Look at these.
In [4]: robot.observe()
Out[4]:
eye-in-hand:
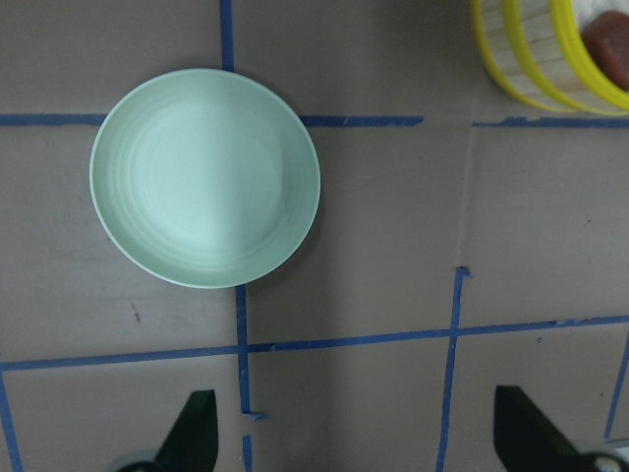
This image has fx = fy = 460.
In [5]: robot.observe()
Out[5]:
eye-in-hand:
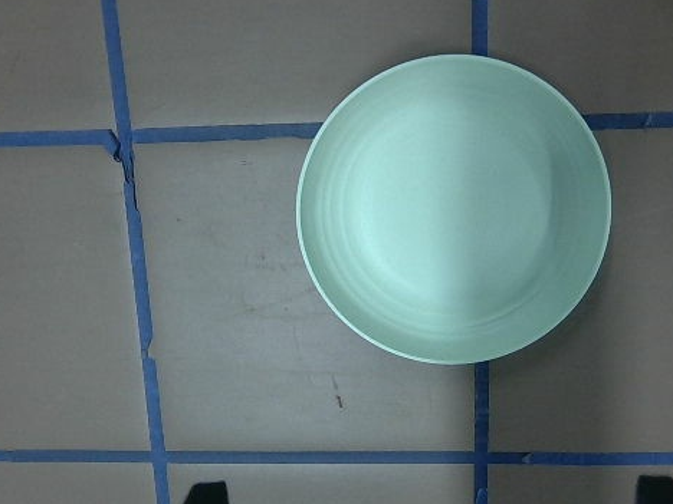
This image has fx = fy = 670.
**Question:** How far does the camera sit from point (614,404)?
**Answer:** 18.3 in.

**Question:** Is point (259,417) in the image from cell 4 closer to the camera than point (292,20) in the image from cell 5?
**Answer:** No.

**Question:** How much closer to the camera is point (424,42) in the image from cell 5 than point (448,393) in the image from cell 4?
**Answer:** 5.0 in.

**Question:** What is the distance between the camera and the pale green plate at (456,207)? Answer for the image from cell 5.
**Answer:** 17.5 in.

